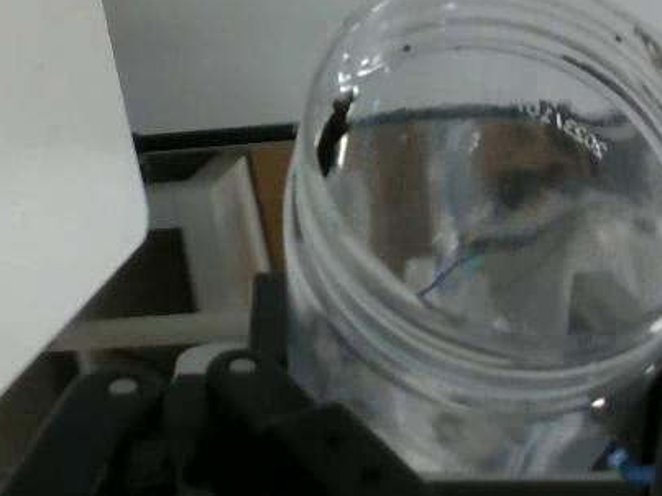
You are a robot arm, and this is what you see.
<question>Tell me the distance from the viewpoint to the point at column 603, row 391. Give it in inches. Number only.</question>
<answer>5.9</answer>
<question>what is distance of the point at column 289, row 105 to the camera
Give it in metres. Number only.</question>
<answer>1.189</answer>
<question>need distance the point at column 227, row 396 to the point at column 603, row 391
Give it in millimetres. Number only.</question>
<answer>56</answer>
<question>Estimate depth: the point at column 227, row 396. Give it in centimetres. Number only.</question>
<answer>13.4</answer>
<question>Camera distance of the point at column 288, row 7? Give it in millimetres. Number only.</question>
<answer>1118</answer>
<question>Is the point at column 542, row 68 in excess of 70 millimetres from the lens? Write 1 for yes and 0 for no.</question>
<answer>1</answer>
